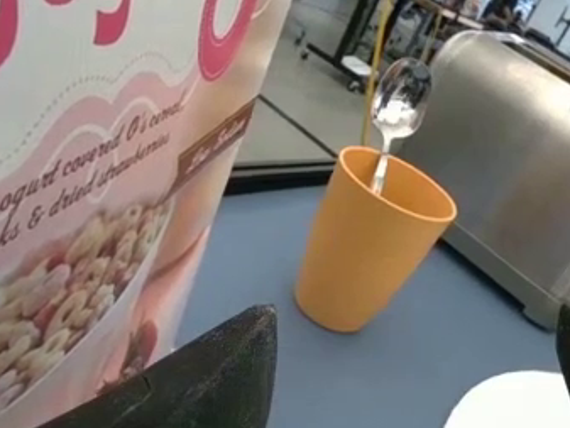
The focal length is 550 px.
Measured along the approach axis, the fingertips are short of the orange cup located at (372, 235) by twenty-one centimetres.
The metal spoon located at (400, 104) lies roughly twenty-seven centimetres from the fingertips.
